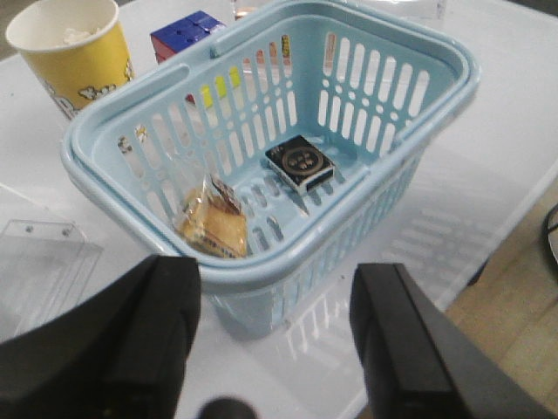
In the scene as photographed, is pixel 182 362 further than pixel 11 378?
Yes

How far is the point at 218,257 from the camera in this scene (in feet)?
1.337

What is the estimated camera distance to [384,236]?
0.472 meters

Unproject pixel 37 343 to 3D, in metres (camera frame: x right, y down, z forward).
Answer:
(-0.041, 0.026, 0.073)

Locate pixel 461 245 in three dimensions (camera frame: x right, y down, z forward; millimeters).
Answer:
(194, 59, 460)

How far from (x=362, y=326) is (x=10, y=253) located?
0.513 meters

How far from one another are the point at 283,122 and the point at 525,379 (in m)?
1.026

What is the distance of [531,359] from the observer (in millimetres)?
1146

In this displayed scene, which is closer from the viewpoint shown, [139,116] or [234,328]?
[139,116]

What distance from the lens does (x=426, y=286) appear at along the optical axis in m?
0.433

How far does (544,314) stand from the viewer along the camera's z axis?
48.05 inches

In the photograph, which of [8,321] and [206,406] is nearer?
[206,406]

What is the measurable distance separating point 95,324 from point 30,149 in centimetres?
61.6

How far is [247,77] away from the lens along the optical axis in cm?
46.6

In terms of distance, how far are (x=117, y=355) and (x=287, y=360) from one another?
0.344m

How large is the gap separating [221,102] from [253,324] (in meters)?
0.227

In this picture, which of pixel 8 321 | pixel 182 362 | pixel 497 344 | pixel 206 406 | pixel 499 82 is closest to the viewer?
pixel 182 362

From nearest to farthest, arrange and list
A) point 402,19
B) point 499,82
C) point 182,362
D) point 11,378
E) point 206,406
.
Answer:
point 11,378 → point 182,362 → point 206,406 → point 402,19 → point 499,82

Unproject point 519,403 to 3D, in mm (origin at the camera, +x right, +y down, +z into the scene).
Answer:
(37, 33, 67)

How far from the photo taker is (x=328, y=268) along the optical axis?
424 mm

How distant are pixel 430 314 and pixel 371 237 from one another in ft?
1.274

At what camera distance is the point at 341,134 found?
53.9cm

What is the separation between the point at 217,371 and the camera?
0.396 metres
